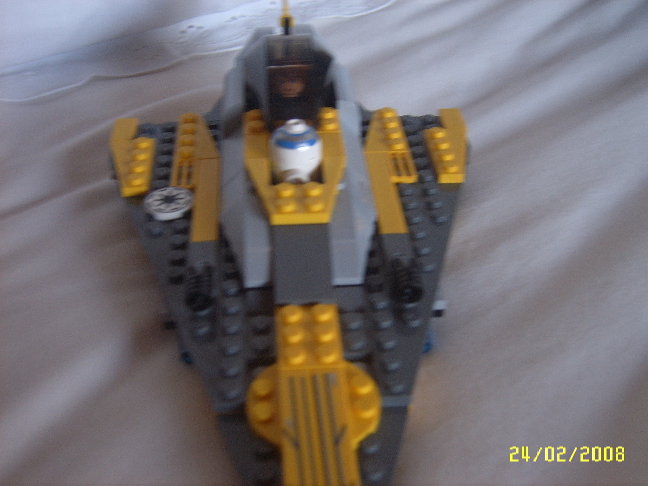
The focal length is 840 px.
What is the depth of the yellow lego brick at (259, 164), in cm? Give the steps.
Edges: (322, 107), (322, 223)
Real span ≈ 3.6 cm
Span in pixels = 223 - 107 = 116 px
Distance = focal length * real span / span in pixels = 840 * 3.6 / 116 = 26.1 cm
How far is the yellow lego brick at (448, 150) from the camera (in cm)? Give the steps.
Edges: (444, 108), (448, 183)
Real span ≈ 2.7 cm
Span in pixels = sqrt((448 - 444)^2 + (183 - 108)^2) = 75 px
Distance = focal length * real span / span in pixels = 840 * 2.7 / 75 = 30.2 cm
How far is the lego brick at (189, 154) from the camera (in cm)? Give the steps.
Edges: (200, 115), (190, 189)
Real span ≈ 2.6 cm
Span in pixels = sqrt((200 - 190)^2 + (189 - 115)^2) = 75 px
Distance = focal length * real span / span in pixels = 840 * 2.6 / 75 = 29.1 cm
